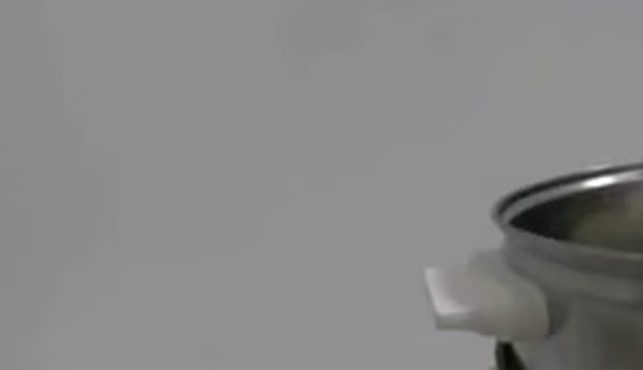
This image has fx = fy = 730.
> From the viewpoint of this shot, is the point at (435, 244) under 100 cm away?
Yes
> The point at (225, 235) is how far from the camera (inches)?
25.7 in
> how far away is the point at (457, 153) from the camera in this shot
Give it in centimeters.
65.3 cm
